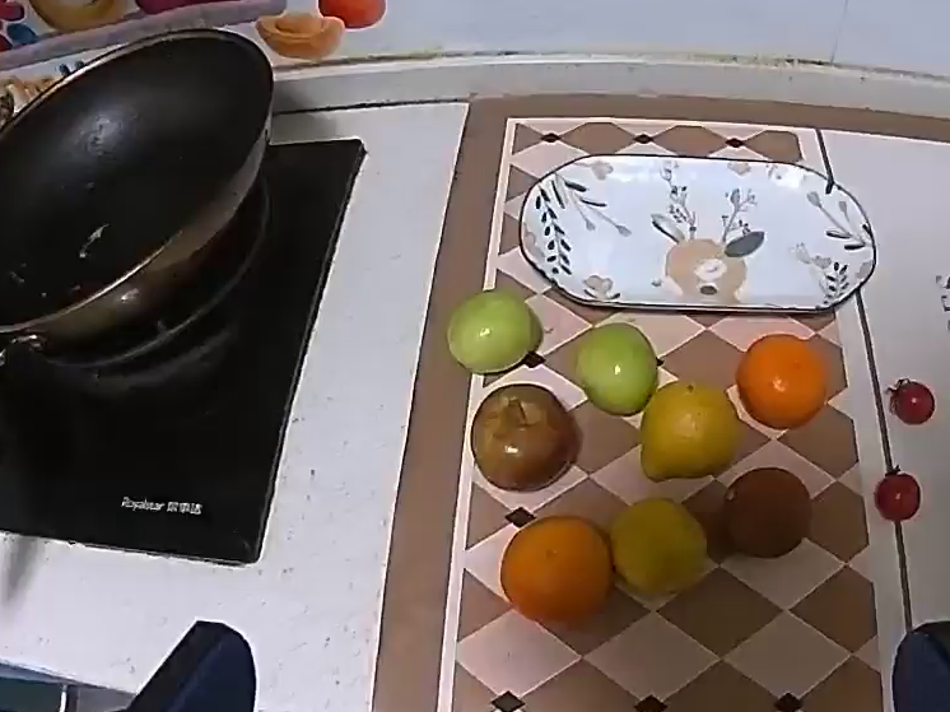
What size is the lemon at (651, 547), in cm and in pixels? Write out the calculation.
Physical size ~ 5.5 cm
Edge pixels: (612, 555), (706, 536)
Size in the image = sqrt((706 - 612)**2 + (555 - 536)**2) = 96 px
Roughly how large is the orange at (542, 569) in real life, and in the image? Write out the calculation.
Physical size ~ 6.4 cm
Edge pixels: (501, 569), (611, 569)
Size in the image = 611 - 501 = 110 px
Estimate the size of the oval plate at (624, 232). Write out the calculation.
Physical size ~ 28.0 cm
Edge pixels: (521, 227), (871, 237)
Size in the image = sqrt((871 - 521)**2 + (237 - 227)**2) = 350 px
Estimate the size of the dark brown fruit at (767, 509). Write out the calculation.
Physical size ~ 5.4 cm
Edge pixels: (756, 556), (778, 468)
Size in the image = sqrt((778 - 756)**2 + (556 - 468)**2) = 91 px
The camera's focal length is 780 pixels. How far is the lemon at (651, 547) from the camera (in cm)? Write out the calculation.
Depth = focal length * physical size / size in the image = 780 * 5.5 / 96 = 44.7 cm
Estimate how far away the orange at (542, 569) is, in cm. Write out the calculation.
Depth = focal length * physical size / size in the image = 780 * 6.4 / 110 = 45.4 cm
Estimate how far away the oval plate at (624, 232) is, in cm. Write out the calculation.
Depth = focal length * physical size / size in the image = 780 * 28.0 / 350 = 62.4 cm
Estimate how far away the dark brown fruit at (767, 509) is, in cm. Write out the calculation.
Depth = focal length * physical size / size in the image = 780 * 5.4 / 91 = 46.3 cm
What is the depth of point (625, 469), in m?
0.516
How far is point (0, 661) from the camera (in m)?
0.447
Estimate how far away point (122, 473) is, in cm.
51.5
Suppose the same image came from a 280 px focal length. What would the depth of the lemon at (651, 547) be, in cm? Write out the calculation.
Depth = focal length * physical size / size in the image = 280 * 5.5 / 96 = 16.0 cm
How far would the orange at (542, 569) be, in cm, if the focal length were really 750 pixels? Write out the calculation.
Depth = focal length * physical size / size in the image = 750 * 6.4 / 110 = 43.6 cm
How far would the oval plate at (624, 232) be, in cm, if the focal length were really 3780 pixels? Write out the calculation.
Depth = focal length * physical size / size in the image = 3780 * 28.0 / 350 = 302.4 cm
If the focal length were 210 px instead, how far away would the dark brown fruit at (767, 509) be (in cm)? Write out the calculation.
Depth = focal length * physical size / size in the image = 210 * 5.4 / 91 = 12.5 cm
